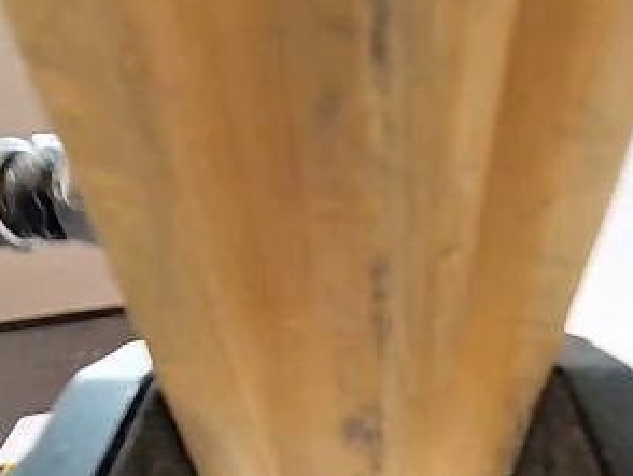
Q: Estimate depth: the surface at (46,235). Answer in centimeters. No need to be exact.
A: Its depth is about 44 centimeters.
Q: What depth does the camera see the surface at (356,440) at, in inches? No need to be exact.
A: About 3 inches from the camera.
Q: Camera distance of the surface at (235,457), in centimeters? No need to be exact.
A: Depth: 8 centimeters.
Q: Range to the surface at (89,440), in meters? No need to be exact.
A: Roughly 0.07 meters from the viewpoint.
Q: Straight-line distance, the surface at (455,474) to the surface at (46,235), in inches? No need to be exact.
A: My estimate is 16 inches.
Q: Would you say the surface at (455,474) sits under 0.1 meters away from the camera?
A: yes
